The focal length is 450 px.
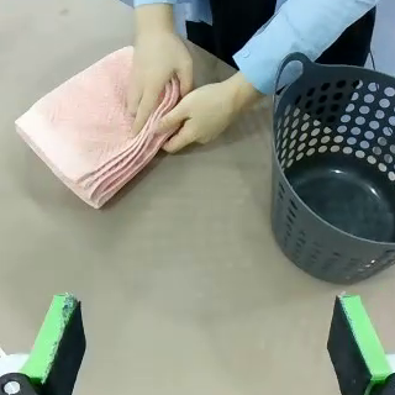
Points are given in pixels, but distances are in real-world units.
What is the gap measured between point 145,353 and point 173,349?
37mm

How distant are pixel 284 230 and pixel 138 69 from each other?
0.317 meters

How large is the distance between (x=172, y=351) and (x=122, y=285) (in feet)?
0.368

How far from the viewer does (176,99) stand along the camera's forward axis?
67.0 cm

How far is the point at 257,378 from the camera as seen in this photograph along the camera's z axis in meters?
0.534

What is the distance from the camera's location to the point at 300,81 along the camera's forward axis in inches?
20.22

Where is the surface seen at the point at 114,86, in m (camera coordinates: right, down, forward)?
(-0.132, -0.175, 0.686)

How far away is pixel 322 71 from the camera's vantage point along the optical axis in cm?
51.5

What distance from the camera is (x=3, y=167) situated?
0.687m

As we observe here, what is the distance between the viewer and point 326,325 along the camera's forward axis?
0.565 m

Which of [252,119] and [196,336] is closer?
[196,336]

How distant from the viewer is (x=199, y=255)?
24.22 inches

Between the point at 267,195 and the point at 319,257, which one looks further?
the point at 267,195

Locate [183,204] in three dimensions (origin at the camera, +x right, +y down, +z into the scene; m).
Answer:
(-0.021, 0.010, 0.653)

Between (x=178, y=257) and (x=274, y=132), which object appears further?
(x=178, y=257)

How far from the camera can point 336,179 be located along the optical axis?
667 millimetres

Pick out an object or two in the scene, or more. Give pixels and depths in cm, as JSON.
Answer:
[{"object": "pale pink towel", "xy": [88, 131], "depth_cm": 64.6}, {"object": "dark perforated basket", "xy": [368, 183], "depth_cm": 65.3}]

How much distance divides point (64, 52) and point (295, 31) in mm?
468
